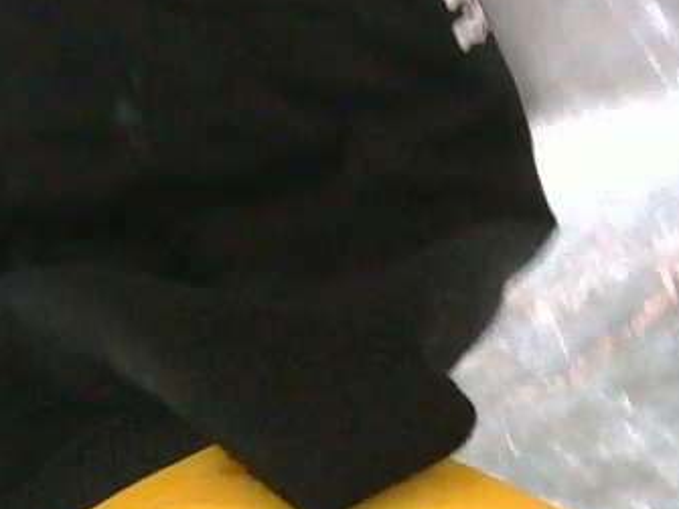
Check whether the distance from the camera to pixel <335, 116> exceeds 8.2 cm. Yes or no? Yes
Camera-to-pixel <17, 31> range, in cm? About 20.0 cm
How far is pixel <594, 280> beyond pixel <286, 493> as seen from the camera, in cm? About 13.8 cm
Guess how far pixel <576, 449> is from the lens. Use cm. About 25.0 cm
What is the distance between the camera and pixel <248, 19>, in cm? About 18.4 cm
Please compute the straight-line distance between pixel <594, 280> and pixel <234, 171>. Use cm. About 10.0 cm
